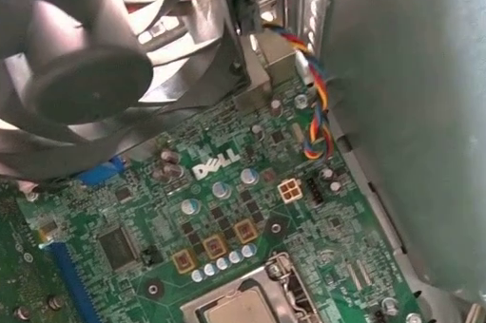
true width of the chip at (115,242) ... 1.5 cm
